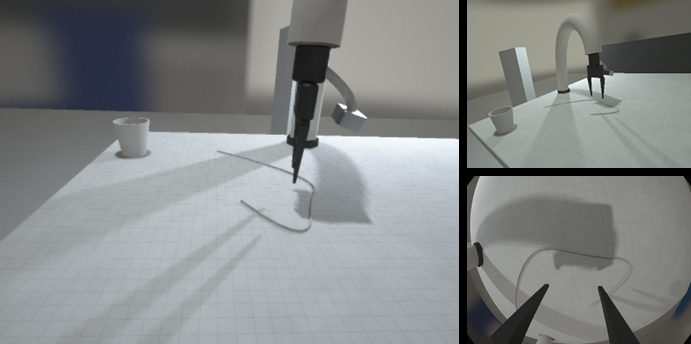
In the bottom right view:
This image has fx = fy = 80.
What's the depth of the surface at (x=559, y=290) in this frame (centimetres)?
15.9 centimetres
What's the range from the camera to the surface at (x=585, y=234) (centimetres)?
12.7 centimetres
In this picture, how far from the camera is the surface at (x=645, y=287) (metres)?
0.157 metres
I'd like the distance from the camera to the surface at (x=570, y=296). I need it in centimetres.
16.3 centimetres
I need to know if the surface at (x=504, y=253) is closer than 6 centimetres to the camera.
No
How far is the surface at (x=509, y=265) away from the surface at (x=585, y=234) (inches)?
7.1 inches
